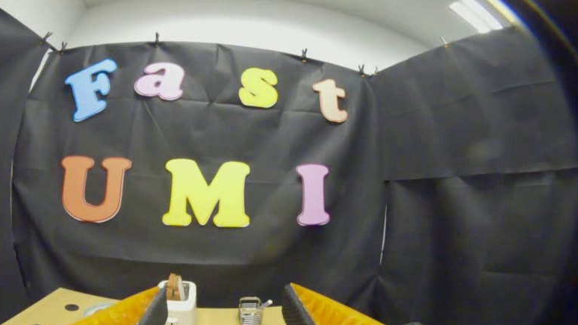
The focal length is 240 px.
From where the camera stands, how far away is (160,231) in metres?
0.785

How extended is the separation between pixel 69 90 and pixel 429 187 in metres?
1.774

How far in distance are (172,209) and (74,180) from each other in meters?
0.453

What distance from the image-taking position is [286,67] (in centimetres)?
125.0

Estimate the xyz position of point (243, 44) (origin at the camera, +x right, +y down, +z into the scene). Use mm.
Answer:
(-209, -781, 1238)

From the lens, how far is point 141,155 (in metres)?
0.846

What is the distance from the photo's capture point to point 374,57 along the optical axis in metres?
1.552

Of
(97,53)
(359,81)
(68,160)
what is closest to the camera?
(68,160)

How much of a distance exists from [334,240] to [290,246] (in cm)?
22.2

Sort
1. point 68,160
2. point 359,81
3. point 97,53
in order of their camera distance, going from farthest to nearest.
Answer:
1. point 359,81
2. point 97,53
3. point 68,160

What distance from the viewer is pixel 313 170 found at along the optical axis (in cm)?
108.8

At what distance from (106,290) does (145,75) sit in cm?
112.3

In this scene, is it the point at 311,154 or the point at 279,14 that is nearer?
the point at 311,154

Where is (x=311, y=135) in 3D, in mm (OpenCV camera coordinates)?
(111, -146, 1155)

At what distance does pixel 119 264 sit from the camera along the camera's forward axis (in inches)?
26.75

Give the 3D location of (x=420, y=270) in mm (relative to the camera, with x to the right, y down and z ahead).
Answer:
(656, 517, 918)

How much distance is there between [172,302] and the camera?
478 mm

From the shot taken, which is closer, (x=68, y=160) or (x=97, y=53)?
(x=68, y=160)

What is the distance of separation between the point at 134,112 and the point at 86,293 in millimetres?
932

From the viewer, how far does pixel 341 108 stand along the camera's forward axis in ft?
4.191

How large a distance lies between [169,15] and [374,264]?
2071mm

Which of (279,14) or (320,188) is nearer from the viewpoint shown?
(320,188)

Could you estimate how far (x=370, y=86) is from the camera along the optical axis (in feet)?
4.574
